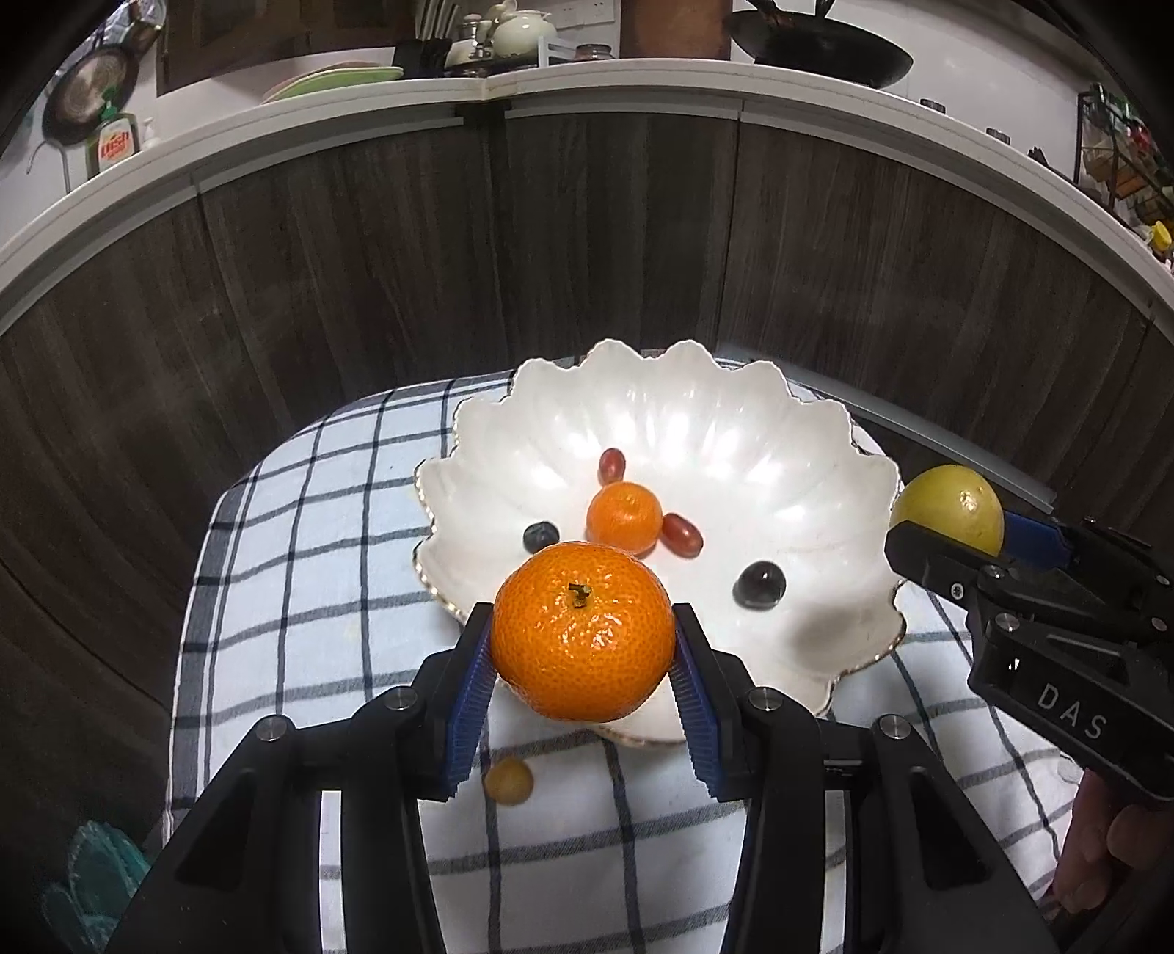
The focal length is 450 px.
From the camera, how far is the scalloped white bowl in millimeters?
310 mm.
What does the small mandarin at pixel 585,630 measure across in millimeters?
42 mm.
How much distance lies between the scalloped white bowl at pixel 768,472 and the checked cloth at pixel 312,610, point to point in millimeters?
330 mm.
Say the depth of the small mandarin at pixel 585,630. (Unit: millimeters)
91 mm.
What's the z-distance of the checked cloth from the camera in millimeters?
247 mm.
